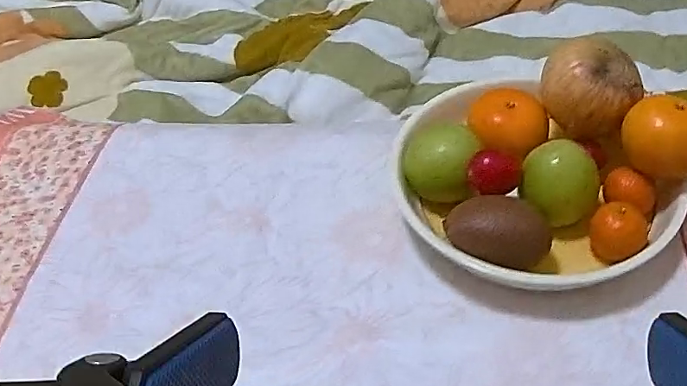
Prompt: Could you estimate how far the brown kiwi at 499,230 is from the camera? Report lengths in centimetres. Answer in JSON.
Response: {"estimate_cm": 36.5}

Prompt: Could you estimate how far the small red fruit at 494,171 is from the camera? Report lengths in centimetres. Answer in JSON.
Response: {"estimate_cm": 39.0}

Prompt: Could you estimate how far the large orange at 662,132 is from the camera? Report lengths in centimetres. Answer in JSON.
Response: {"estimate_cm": 39.0}

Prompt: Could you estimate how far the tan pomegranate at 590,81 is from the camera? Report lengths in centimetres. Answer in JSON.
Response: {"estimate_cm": 41.4}

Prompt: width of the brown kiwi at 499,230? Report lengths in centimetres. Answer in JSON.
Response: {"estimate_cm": 4.0}

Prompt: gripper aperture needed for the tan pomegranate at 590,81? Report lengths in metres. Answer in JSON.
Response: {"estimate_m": 0.065}

